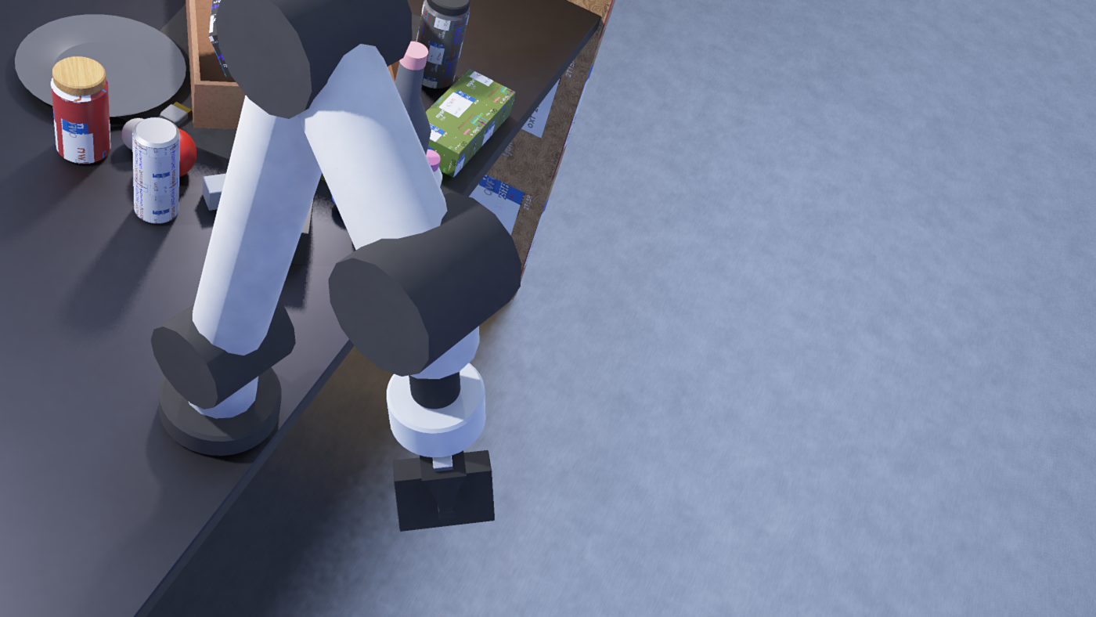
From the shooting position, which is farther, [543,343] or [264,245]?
[543,343]

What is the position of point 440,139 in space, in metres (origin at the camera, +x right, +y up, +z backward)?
(-0.149, 0.234, -1.629)

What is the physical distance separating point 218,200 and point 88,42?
0.359 meters

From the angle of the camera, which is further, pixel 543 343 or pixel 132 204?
pixel 543 343

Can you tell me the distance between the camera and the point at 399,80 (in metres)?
1.349

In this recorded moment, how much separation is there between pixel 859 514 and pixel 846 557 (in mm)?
116

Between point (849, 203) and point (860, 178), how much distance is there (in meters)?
0.122

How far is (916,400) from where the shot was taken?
2639 millimetres

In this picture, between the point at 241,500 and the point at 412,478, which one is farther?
the point at 241,500

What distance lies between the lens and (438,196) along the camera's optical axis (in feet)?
2.852

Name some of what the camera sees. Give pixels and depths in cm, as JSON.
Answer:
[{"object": "jar", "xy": [81, 110], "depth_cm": 143.2}, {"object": "can", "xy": [156, 170], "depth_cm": 139.6}]

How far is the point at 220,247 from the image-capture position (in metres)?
1.059

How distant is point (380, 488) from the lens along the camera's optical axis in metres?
2.157

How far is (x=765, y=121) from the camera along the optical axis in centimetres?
319.6

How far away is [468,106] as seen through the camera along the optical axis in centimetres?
169.1

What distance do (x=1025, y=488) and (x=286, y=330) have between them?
188.8cm

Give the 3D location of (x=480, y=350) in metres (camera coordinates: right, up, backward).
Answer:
(-0.140, -0.086, -2.428)

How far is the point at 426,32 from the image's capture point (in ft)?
5.575
